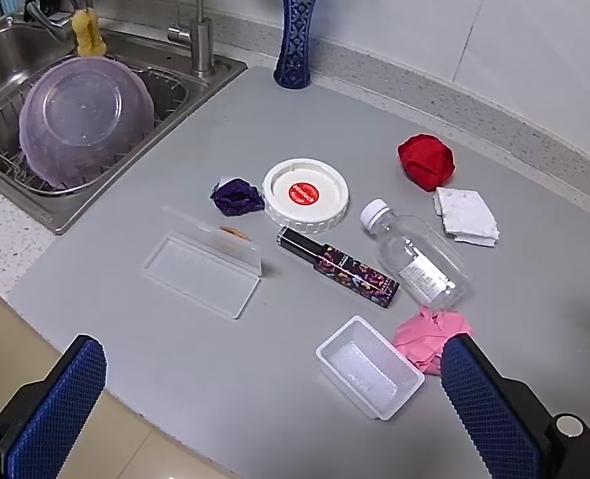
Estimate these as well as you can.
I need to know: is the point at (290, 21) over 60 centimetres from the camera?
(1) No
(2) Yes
(1)
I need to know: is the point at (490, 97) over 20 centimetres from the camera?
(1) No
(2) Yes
(2)
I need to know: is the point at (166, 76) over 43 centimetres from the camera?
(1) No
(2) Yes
(2)
